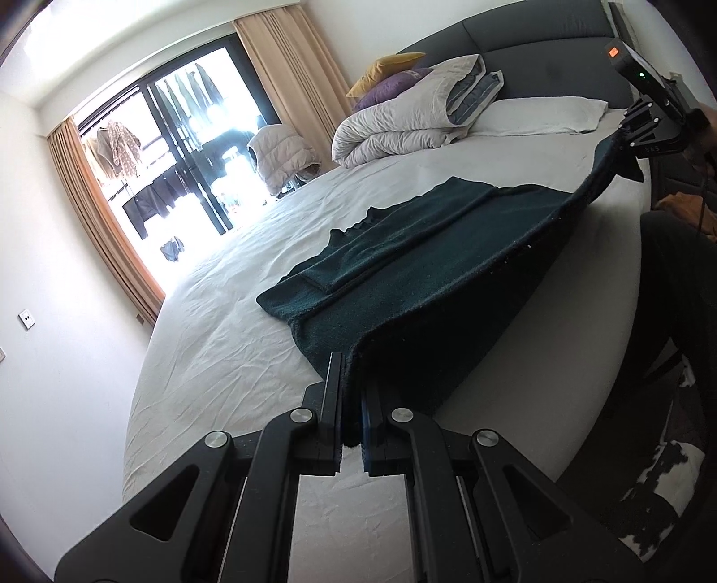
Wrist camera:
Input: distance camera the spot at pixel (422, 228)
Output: 18.1 in.
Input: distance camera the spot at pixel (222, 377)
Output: 14.2 in.
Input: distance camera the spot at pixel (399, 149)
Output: 50.8 in.
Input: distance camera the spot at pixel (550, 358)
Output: 7.6 in.
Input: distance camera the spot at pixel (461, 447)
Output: 2.7 in.
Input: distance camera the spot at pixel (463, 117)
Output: 41.2 in.
